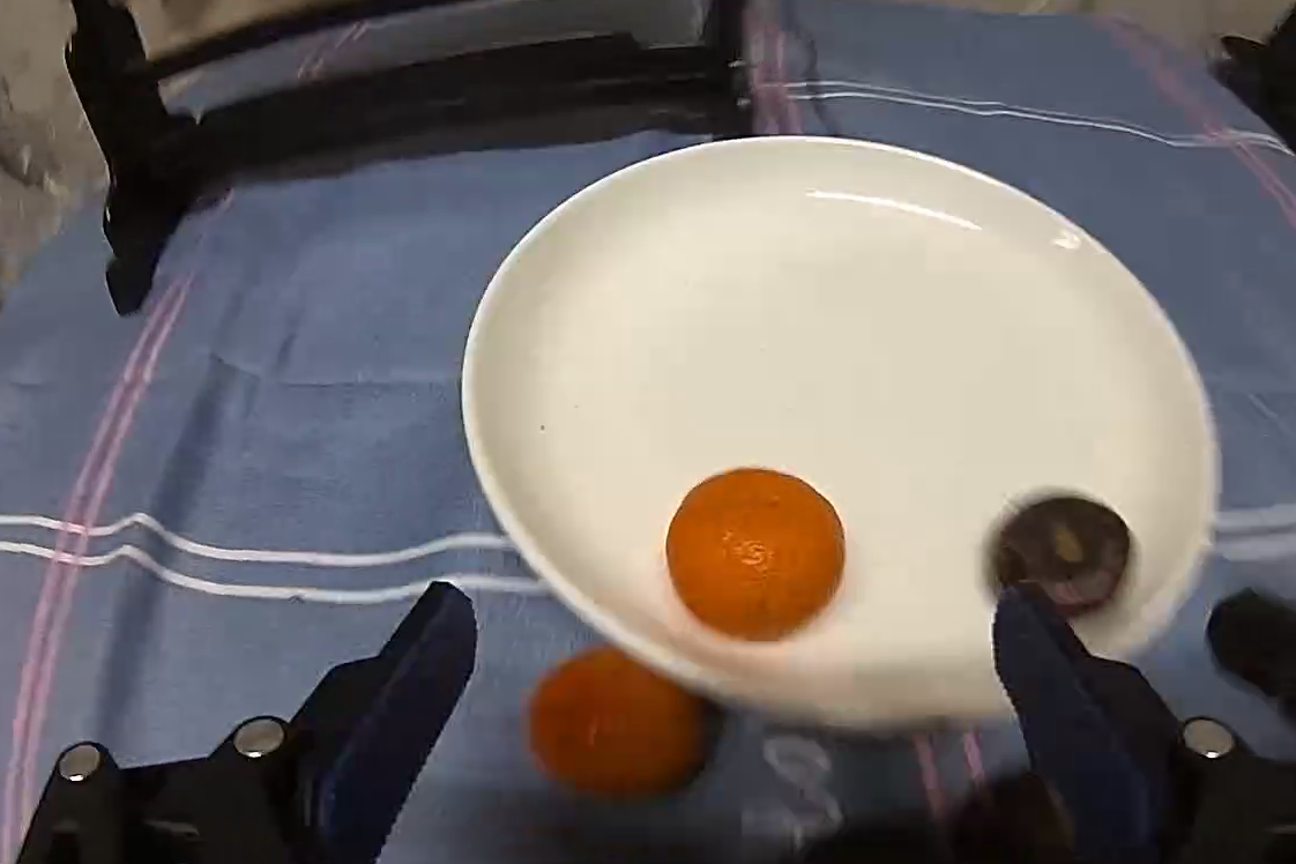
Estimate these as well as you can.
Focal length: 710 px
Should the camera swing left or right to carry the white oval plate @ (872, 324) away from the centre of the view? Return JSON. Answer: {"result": "left"}
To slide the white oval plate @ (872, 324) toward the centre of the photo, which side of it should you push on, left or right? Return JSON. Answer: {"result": "right"}
